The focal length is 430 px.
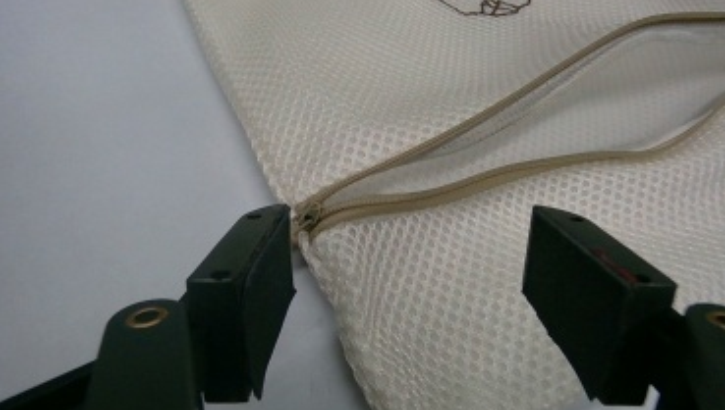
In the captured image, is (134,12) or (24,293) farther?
(134,12)

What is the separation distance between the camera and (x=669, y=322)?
67 mm

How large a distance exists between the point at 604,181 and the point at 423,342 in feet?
0.356

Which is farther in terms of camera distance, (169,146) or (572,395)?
(169,146)

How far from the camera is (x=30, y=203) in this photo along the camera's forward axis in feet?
0.474

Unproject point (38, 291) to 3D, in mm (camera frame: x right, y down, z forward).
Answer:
(-96, 26, 126)

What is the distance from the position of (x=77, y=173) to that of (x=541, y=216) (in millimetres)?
154

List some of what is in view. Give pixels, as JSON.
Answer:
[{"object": "mesh", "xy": [445, 312]}]

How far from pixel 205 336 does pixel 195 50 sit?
0.171m

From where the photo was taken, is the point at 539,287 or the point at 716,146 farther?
the point at 716,146

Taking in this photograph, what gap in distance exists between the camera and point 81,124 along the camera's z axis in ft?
0.551

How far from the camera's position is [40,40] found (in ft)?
0.648

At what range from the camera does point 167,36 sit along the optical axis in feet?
0.680

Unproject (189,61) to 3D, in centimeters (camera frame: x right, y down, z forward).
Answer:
(-7.9, -6.5, 19.7)

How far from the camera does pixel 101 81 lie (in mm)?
184

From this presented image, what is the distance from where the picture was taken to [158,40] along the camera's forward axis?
0.204 metres

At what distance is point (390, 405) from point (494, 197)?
0.093 meters

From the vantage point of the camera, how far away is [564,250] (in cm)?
8.3
